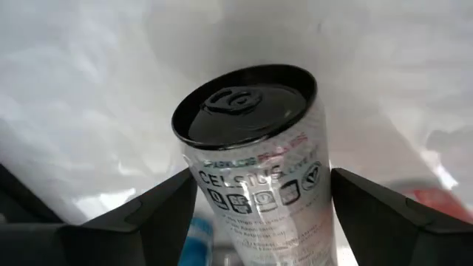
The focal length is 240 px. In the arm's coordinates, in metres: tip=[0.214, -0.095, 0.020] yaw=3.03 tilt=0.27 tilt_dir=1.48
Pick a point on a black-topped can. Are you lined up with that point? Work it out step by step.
Black-topped can: pixel (276, 203)
Spot straight below the gripper: (260, 177)
Offset right in the image ≈ 0.002 m
Offset up in the image ≈ 0.015 m, after correcting for the viewing angle (in raw pixels, the point is below the landing spot)
Image right, in the arm's axes = (cos(yaw), sin(yaw)) = (cos(3.03), sin(3.03)) = (-0.994, 0.111)
Image up, in the arm's axes = (-sin(yaw), cos(yaw)) = (-0.111, -0.994)
Move = offset right · image right + offset up · image up = 0.002 · (-0.994, 0.111) + 0.015 · (-0.111, -0.994) = (-0.004, -0.015) m
Target = tip + move = (0.214, -0.095) + (-0.004, -0.015) = (0.210, -0.110) m
Distance to move = √((-0.004)² + (-0.015)²) = 0.016 m
Lined up (within 0.02 m)? 0.016 < 0.02, so yes
